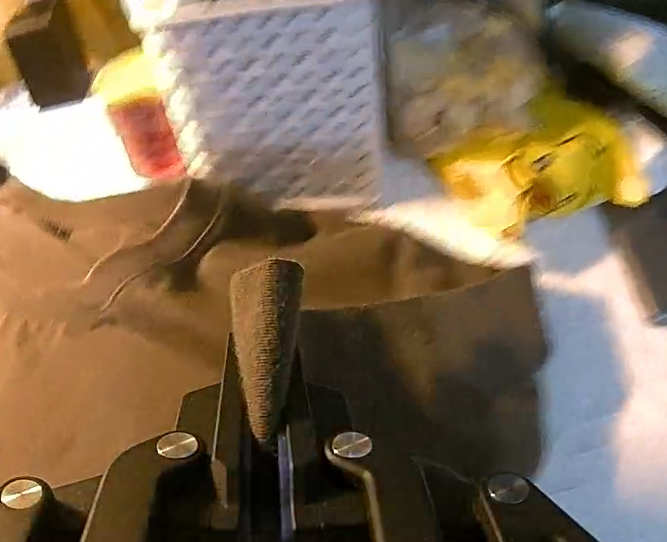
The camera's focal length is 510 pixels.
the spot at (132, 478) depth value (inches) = 2.8
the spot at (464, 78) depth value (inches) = 8.0
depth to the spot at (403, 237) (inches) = 8.9
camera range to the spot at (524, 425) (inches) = 6.9
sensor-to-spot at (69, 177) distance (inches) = 11.1
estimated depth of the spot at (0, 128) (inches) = 11.2
